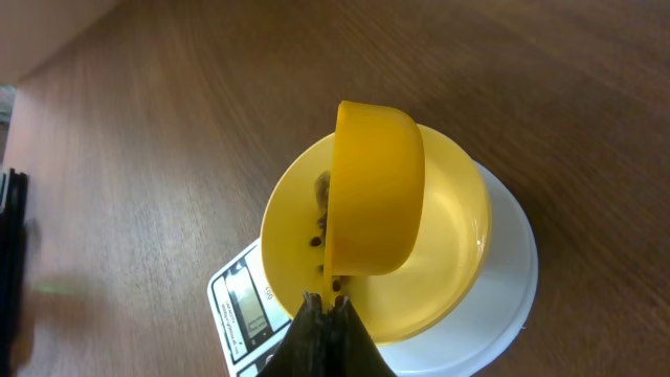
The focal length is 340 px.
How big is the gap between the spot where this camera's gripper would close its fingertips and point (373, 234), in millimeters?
26

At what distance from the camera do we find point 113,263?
0.355 metres

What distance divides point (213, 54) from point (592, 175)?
0.455m

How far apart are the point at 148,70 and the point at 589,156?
57.2cm

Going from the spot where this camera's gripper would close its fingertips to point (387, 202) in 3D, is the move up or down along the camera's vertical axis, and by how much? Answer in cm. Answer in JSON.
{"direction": "up", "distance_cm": 3.0}

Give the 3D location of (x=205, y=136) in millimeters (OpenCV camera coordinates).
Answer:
(-146, -60, 393)

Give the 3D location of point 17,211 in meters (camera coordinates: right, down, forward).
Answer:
(-0.437, 0.032, 0.467)

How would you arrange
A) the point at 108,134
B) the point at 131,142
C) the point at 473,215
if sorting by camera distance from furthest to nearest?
the point at 108,134 → the point at 131,142 → the point at 473,215

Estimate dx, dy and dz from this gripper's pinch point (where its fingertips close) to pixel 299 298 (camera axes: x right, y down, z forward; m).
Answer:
(-0.017, 0.024, 0.086)

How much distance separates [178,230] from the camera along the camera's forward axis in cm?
33.9

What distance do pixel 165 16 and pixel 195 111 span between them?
0.294 metres

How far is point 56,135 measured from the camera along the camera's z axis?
54.5cm

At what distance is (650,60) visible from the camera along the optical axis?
9.41 inches

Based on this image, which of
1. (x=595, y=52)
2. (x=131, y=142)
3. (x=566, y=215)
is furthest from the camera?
(x=131, y=142)

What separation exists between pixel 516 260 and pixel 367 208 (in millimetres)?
119

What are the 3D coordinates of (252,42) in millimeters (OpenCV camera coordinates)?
(-105, -193, 448)

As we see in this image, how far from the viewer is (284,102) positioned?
1.207ft

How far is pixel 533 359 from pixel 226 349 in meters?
0.198

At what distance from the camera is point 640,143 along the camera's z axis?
21.7cm

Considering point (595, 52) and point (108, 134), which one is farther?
point (108, 134)

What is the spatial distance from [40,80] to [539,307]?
918 millimetres

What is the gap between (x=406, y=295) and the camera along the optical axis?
18.7 cm

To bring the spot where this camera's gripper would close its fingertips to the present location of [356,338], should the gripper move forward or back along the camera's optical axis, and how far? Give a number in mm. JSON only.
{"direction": "back", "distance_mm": 28}

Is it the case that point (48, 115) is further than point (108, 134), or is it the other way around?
point (48, 115)

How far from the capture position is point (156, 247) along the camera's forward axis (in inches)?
13.40

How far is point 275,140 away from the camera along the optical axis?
34.5 cm
